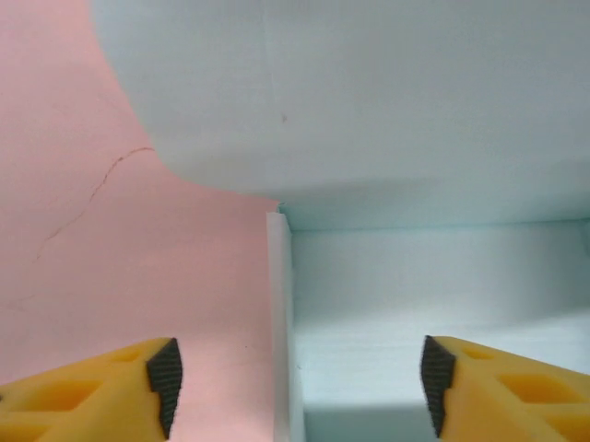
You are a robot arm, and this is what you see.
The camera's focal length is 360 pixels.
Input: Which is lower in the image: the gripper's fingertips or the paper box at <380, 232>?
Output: the gripper's fingertips
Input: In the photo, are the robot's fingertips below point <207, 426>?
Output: no
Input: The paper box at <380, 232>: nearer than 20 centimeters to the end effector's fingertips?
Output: yes
